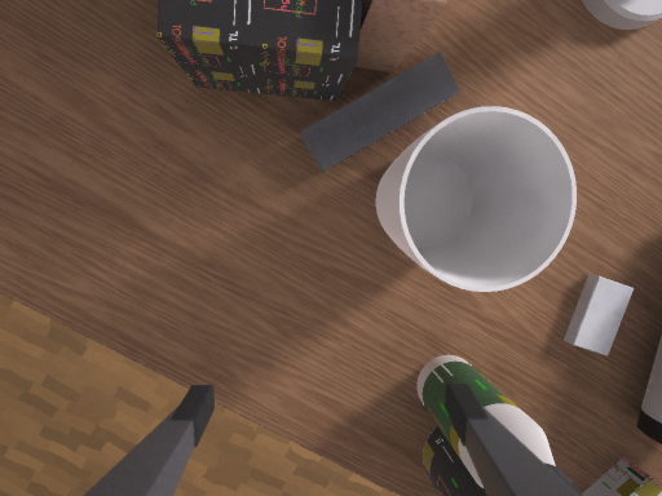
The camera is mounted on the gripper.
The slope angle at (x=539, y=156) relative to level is 87°.
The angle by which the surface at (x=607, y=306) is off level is 0°.
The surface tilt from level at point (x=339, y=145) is 0°.
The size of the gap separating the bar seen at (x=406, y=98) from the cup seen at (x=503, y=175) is 1.7 cm.
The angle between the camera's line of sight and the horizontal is 82°.
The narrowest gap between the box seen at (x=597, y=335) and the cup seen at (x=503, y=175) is 11.2 cm.
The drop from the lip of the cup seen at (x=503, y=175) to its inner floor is 10.8 cm.
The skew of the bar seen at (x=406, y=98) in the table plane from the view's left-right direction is 30°.
